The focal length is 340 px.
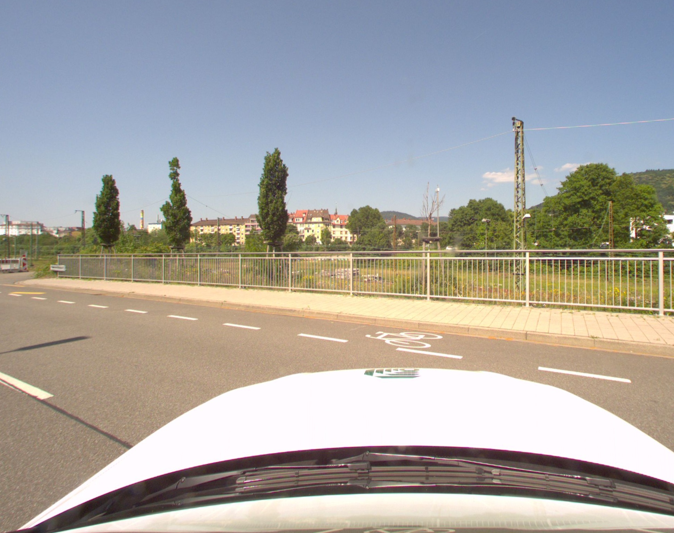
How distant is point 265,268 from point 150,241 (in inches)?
848

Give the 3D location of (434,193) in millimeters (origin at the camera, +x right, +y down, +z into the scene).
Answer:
(3096, -2256, 10110)

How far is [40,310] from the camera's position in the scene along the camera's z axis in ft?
35.3

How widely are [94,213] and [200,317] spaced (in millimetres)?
18621

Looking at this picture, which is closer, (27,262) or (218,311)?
(218,311)

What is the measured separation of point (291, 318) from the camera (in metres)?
8.16

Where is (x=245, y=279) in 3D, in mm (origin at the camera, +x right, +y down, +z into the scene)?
(-3314, 457, 13585)

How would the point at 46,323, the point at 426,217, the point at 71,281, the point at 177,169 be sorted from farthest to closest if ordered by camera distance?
1. the point at 71,281
2. the point at 177,169
3. the point at 426,217
4. the point at 46,323

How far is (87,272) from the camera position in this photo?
1993 centimetres

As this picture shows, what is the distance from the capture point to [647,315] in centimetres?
586

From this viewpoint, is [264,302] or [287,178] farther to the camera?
[287,178]

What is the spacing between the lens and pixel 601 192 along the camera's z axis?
65.0m

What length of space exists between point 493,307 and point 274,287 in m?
7.48

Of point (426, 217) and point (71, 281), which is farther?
point (71, 281)

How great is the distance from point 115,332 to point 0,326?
303 cm

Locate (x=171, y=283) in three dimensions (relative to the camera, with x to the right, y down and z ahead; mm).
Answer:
(-7255, 699, 16679)

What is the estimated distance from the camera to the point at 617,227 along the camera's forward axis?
60989 millimetres

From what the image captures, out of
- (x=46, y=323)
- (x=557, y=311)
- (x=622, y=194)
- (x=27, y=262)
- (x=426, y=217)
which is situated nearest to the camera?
(x=557, y=311)

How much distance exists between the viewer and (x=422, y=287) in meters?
10.5

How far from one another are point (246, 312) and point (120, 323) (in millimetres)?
2516

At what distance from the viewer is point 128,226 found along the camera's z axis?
34.8m

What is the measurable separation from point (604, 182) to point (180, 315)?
8709 centimetres

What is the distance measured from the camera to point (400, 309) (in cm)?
769
